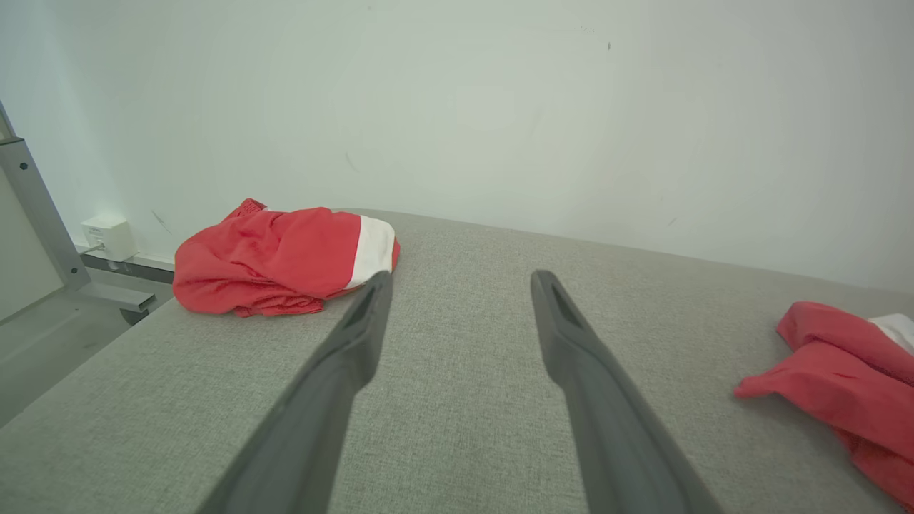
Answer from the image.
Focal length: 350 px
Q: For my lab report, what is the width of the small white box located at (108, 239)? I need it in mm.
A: About 96 mm.
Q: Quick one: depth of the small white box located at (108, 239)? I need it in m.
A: 0.735 m or so.
